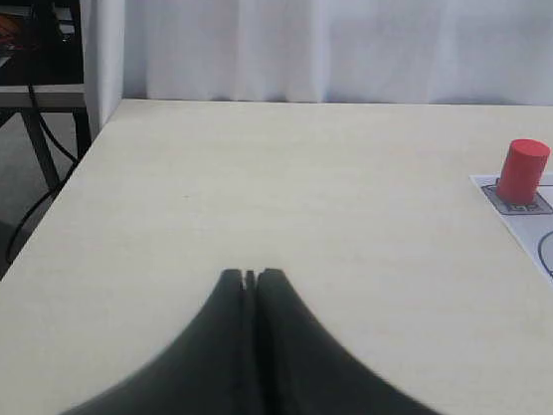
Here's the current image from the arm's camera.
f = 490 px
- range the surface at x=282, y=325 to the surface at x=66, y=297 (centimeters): 33.6
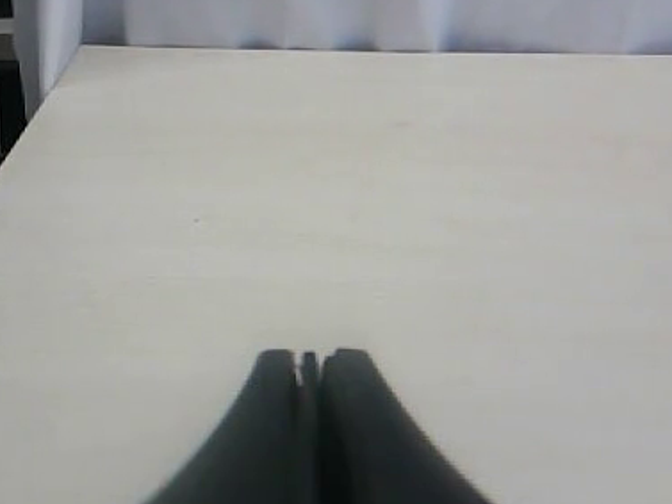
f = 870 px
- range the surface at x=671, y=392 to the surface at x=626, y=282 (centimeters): 7.7
